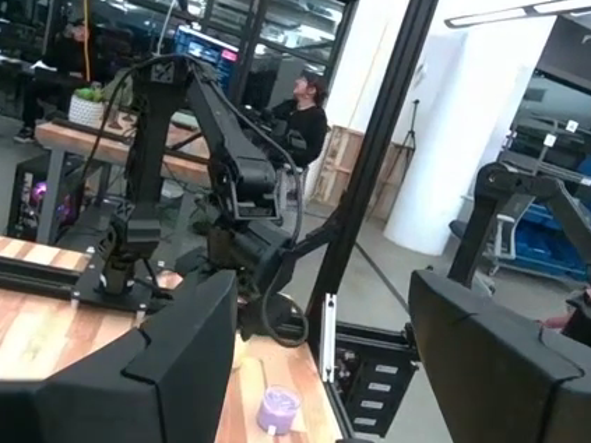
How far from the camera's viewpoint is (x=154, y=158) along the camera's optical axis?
0.682 meters

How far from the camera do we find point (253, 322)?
23.71 inches

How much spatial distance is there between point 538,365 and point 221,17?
3.612m

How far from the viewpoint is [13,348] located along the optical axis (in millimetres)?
621

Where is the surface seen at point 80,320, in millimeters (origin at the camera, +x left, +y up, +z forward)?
(354, -163, 734)

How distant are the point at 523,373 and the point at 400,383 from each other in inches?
37.26

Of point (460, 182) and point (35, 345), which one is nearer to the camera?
point (35, 345)

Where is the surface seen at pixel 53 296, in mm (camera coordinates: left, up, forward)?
(415, -130, 766)

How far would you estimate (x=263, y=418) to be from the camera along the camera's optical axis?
0.636m

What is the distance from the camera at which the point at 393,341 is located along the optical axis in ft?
3.088

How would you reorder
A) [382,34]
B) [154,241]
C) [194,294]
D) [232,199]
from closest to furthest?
[194,294] < [232,199] < [154,241] < [382,34]

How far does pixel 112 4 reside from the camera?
3426 millimetres

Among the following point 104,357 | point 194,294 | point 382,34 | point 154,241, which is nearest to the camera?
point 104,357

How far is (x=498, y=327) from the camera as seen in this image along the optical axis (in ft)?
0.247

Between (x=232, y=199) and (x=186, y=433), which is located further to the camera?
(x=232, y=199)

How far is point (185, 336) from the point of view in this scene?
71 millimetres

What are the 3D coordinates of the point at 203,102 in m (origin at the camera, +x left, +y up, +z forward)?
(0.124, 0.159, 0.602)

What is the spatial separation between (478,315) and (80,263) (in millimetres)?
927

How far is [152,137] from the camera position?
66.2cm

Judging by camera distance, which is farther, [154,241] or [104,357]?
[154,241]

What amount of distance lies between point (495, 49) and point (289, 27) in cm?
159.0

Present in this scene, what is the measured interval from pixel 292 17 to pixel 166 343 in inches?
155.26

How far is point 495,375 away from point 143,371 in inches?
2.11
